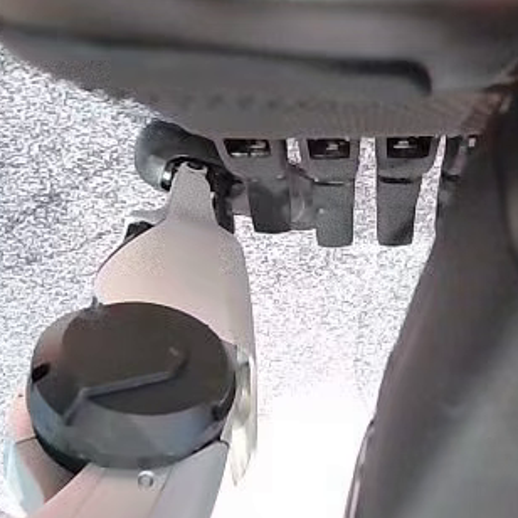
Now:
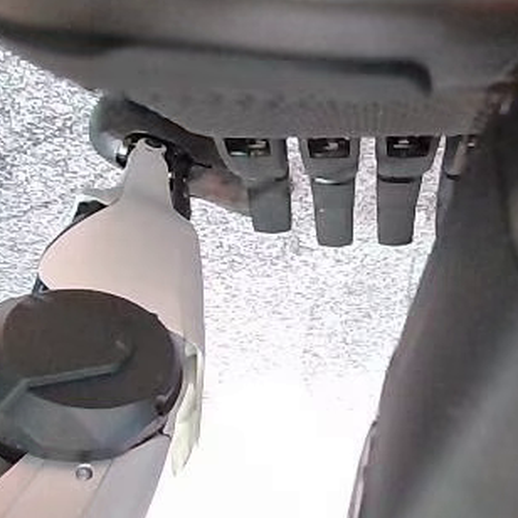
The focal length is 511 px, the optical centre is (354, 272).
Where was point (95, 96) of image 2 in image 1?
[137, 127]
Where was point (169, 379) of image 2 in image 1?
[222, 384]
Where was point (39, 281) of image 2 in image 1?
[95, 299]
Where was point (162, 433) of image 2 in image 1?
[219, 439]
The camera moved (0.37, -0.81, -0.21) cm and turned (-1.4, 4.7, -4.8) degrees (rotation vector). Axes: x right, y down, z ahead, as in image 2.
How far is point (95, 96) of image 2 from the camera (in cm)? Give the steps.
Same point in image 1: (137, 127)
Lens distortion: small
With the camera's turn undone = (137, 127) rotated by (1.4, -4.7, 4.8) degrees = (98, 87)
Parallax in y = 87 − 96 = -9 px, too small to triangulate
Depth by eye ≈ 52.8 cm
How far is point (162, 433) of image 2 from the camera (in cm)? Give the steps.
Same point in image 1: (219, 439)
Lens distortion: small
With the camera's turn undone = (219, 439) rotated by (1.4, -4.7, 4.8) degrees = (161, 416)
Parallax in y = 416 − 433 = -17 px
Pixels from centre = 416 − 272 = 144 px
Depth = (focal length × move down − pixels from centre × move ahead) / parallax = (511 × (-0.81) − 144 × (-0.21)) / (-17) = (-413.91 − (-30.24)) / (-17) = -383.67 / (-17) = 22.6 cm
